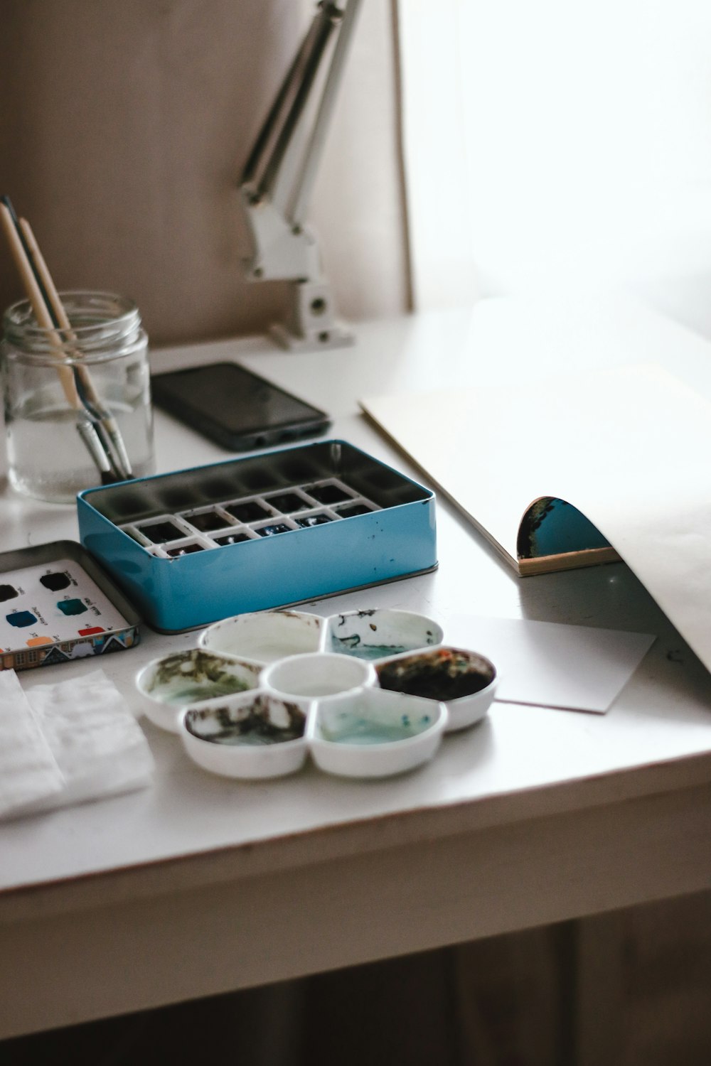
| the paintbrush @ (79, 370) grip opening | 7 mm |
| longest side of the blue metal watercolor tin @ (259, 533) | 171 mm |
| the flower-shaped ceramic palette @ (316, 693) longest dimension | 152 mm |
